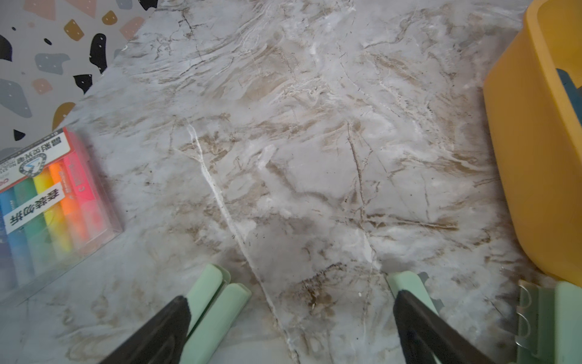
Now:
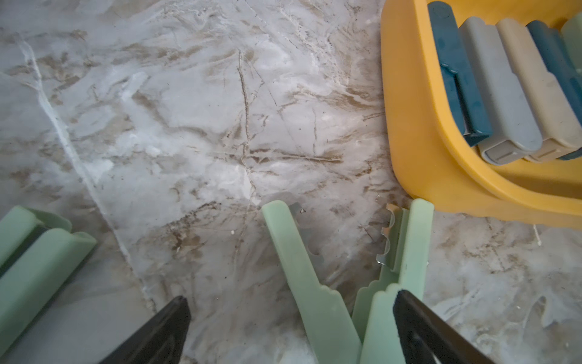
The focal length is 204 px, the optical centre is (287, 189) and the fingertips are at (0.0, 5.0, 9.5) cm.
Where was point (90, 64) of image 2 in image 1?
[234, 140]
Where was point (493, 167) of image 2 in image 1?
out of view
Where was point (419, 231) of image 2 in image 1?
[571, 320]
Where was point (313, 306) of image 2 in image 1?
out of view
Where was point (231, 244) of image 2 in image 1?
[359, 306]
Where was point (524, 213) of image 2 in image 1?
out of view
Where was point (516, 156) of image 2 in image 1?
out of view
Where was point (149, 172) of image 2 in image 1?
[284, 232]
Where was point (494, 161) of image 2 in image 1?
out of view
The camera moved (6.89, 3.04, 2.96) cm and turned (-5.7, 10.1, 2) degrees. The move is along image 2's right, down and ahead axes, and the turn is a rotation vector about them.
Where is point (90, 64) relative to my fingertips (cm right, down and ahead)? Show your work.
In image 1: (234, 140)
Lens distortion: small
Without the rotation = (234, 140) rotated by (5.7, -10.1, -2) degrees = (189, 117)
Disparity in x = 189 - 90 = 99 px
Pixels from centre = 189 - 287 = -98 px
Depth = (focal length · move right - pixels from centre · move ahead) / disparity = (204 · 6.89 - (-98) · 2.96) / 99 = (1405.56 - (-290.08)) / 99 = 1695.64 / 99 = 17.1 cm
Right of the camera ≈ -16.5 cm
Down from the camera ≈ -9.8 cm
Offset = (right, down, depth) - fingertips = (-16.5, -9.8, 17.1) - (0.0, 5.0, 9.5) = (-16.5, -14.8, 7.6) cm
Between the fingers? no
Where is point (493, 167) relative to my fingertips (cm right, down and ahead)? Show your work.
In image 1: out of view, so can't triangulate
Estimated depth ≈ 18.0 cm
Right of the camera = (x - centre x) · depth / focal length = (493 - 287) · 18.0 / 204 = 18.2 cm
Down from the camera = (y - centre y) · depth / focal length = (167 - 189) · 18.0 / 204 = -1.9 cm
Offset = (right, down, depth) - fingertips = (18.2, -1.9, 18.0) - (0.0, 5.0, 9.5) = (18.2, -6.9, 8.5) cm
Between the fingers? no
